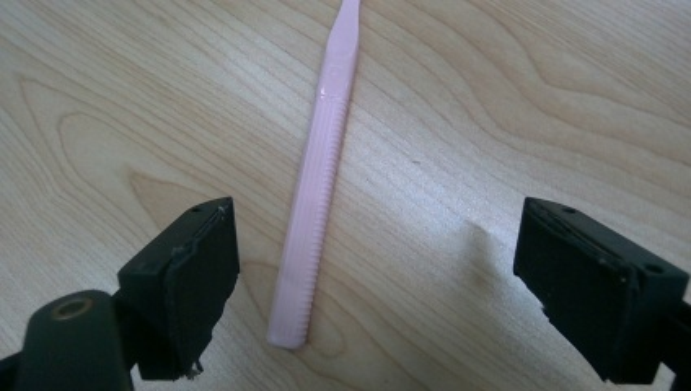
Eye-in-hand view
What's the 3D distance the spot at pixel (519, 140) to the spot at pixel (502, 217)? 2.9cm.
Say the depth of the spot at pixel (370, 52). 13.9cm.
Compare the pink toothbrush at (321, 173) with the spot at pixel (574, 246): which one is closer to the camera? The spot at pixel (574, 246).
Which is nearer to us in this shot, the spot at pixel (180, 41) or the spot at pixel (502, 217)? The spot at pixel (502, 217).
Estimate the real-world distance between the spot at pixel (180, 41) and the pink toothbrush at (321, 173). 8.7cm.
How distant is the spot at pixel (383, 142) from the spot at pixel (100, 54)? 12.7cm.
